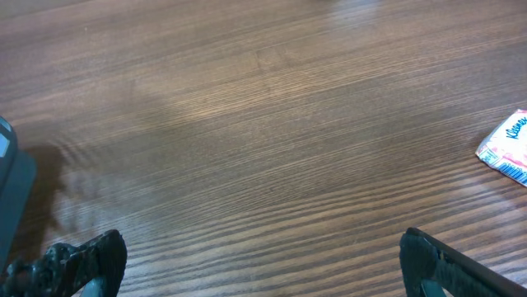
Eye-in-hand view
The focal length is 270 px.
Prompt: Is the packet at (506, 148) left or right of the gripper, and by how much?
Response: For the packet at (506, 148): 193 millimetres to the right.

Prompt: remaining TCP advance to the packet at (506, 148)?
Response: 120 millimetres more.

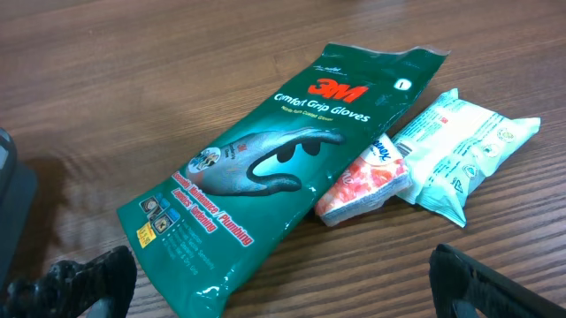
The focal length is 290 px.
Prompt: Is the small orange-white packet left or right of the gripper, and by how much?
Response: For the small orange-white packet: 58 millimetres to the right.

Prompt: remaining TCP advance to the small orange-white packet?
Response: 104 millimetres more.

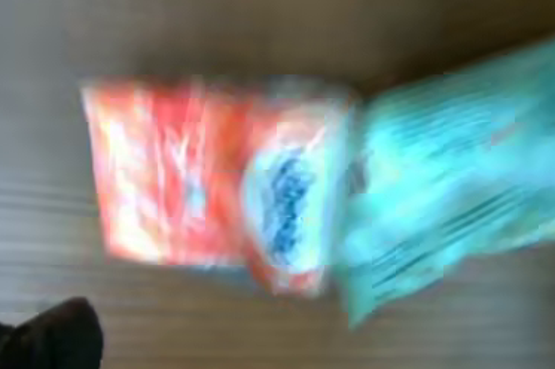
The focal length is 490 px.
Prompt: Is the teal packet at (482, 183) left or right of the gripper, and by how much?
Response: For the teal packet at (482, 183): 46 millimetres to the right.

Prompt: remaining TCP advance to the teal packet at (482, 183)?
Response: 75 millimetres more.

